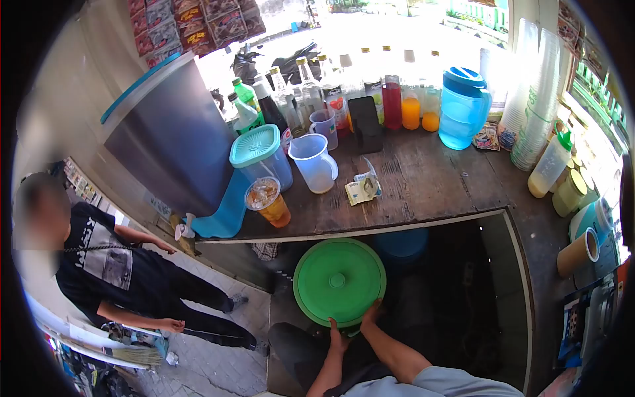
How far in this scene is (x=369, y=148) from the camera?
1.248 metres

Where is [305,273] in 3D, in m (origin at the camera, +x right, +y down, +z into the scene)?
(-0.071, 0.274, 0.735)

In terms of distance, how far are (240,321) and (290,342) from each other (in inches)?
33.07

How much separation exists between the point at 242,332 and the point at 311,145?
3.874 ft

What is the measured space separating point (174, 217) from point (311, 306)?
0.558 m

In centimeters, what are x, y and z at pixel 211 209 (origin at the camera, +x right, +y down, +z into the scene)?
(-27.4, 2.2, 44.2)

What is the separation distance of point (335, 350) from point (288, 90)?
783 millimetres

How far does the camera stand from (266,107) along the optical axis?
0.486 metres

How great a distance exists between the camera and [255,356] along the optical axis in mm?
1059

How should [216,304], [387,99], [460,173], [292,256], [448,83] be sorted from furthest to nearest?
[216,304]
[292,256]
[387,99]
[460,173]
[448,83]

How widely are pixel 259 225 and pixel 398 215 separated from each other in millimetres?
352

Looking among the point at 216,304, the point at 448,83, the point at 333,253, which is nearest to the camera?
the point at 448,83

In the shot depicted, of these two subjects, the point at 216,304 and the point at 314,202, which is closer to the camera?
the point at 314,202

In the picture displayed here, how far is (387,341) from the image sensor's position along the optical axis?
0.427m

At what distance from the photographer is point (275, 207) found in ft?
1.474

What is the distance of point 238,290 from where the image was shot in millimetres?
1316

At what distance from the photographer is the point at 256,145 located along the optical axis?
1.592 ft

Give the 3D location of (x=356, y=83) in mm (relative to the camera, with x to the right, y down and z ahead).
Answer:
(92, -342, 522)

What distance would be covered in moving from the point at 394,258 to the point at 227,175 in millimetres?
668

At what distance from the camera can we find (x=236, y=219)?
0.529 m

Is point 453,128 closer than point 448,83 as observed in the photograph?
No

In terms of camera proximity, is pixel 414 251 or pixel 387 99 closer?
pixel 387 99

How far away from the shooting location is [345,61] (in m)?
0.453
